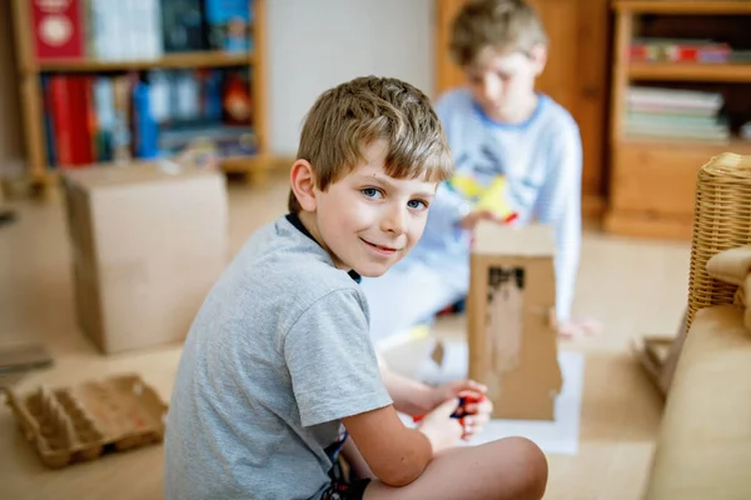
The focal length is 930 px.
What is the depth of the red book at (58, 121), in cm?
305.3
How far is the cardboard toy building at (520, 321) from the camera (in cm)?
162.1
